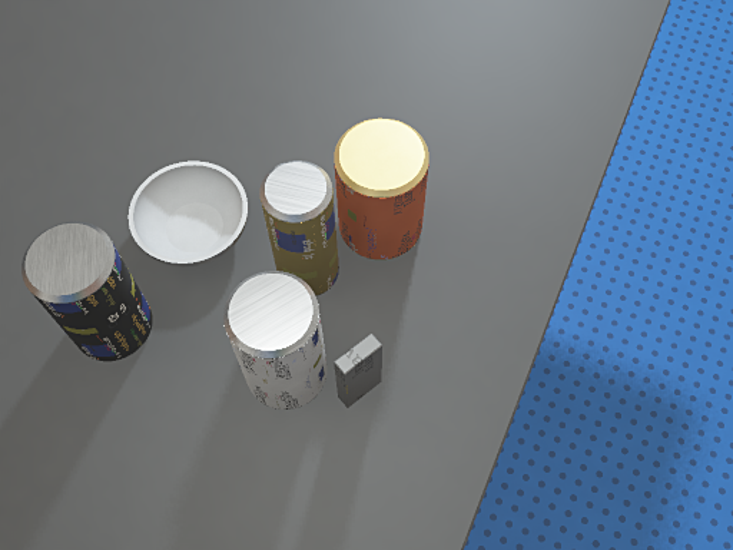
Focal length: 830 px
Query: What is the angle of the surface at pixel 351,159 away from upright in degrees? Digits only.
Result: 90
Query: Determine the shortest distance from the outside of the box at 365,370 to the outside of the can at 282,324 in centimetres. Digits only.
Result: 1.4
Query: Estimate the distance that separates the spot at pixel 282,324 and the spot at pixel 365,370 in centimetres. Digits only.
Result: 8.7
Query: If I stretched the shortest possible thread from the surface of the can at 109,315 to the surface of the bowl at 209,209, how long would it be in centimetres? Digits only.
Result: 2.7
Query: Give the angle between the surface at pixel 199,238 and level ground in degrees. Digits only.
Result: 0
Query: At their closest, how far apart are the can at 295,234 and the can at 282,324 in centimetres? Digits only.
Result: 3.4
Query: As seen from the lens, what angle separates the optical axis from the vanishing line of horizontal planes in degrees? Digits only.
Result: 63
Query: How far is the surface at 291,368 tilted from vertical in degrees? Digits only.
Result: 0
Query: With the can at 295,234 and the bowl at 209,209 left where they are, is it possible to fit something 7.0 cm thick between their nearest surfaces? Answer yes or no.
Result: No
